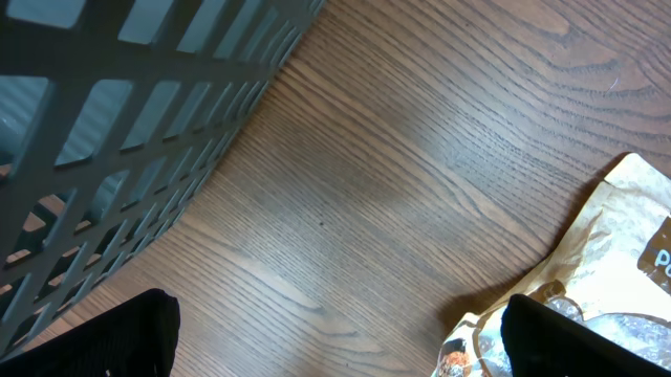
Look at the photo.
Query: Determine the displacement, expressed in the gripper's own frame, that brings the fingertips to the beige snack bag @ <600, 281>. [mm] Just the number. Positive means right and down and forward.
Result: (+182, +86, +110)
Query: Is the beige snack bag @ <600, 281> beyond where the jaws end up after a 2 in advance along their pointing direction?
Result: yes
